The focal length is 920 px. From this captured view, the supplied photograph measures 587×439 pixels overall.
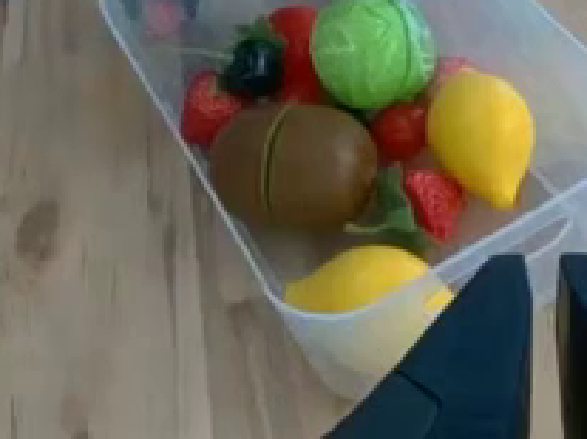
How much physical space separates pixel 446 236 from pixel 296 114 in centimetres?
7.8

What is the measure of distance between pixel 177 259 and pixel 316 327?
5.19 inches

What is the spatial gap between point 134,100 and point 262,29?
0.082 m

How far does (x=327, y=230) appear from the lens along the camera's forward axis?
0.390 meters

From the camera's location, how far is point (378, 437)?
6.6 centimetres

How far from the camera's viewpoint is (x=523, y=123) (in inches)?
12.60

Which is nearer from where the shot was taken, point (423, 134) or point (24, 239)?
point (423, 134)

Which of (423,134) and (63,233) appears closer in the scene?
(423,134)

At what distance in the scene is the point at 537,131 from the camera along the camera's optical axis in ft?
1.202

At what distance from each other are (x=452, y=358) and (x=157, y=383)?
0.303 m

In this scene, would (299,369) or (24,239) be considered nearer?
(299,369)

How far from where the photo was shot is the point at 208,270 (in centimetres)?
39.4

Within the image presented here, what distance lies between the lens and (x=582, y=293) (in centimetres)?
9.0

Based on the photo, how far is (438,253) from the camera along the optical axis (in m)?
0.362

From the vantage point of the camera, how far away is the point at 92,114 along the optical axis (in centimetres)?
45.7

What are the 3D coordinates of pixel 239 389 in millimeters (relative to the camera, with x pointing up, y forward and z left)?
(-63, 361, 18)

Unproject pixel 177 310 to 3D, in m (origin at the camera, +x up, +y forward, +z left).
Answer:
(-0.035, 0.386, 0.044)

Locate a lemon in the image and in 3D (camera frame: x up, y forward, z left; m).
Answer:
[483,134], at (0.030, 0.320, -0.067)
